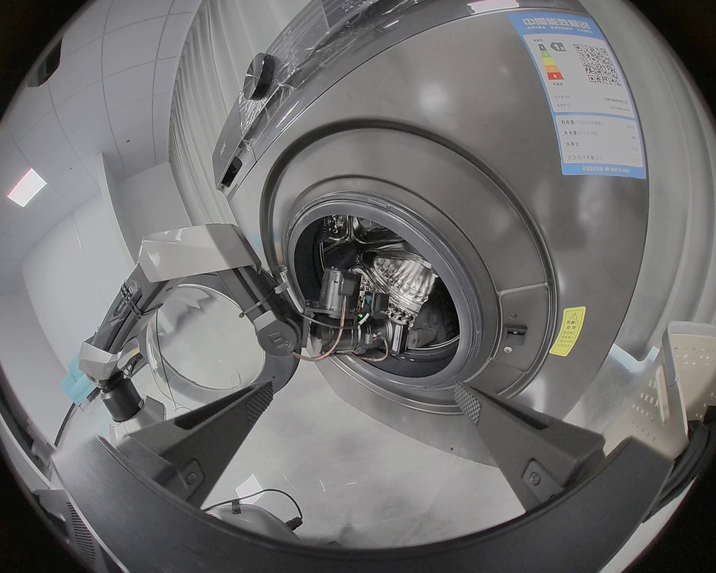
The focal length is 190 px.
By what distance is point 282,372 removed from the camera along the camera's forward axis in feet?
1.44

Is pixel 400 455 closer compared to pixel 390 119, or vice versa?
pixel 390 119

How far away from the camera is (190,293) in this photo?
316 millimetres

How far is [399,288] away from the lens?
0.57m

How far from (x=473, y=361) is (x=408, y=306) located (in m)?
0.35

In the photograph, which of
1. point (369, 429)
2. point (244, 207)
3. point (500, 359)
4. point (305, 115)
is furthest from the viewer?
point (369, 429)

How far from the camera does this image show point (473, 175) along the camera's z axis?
110 mm

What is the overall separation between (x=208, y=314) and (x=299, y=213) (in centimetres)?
29.2

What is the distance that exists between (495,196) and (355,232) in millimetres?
520

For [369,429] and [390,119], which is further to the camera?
[369,429]

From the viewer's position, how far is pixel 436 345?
33.5cm

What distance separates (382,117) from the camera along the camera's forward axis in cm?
11.8

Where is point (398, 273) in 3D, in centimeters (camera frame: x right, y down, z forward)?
(12.0, -3.7, 57.4)

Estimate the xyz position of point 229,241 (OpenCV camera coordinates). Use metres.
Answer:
(-0.161, -0.055, 0.211)

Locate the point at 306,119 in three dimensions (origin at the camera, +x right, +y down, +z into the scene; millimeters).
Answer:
(-52, -164, 151)

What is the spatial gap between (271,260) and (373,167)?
0.991ft

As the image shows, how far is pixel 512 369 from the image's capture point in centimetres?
16.7

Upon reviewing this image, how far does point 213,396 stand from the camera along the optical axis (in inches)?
15.26

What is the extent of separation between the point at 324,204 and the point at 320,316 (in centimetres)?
14.8

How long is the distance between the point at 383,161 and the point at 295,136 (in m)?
0.11

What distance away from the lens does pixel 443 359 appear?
0.961ft

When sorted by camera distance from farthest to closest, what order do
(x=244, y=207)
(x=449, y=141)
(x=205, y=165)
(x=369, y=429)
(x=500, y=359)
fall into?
(x=205, y=165)
(x=369, y=429)
(x=244, y=207)
(x=500, y=359)
(x=449, y=141)

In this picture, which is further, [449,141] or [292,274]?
[292,274]
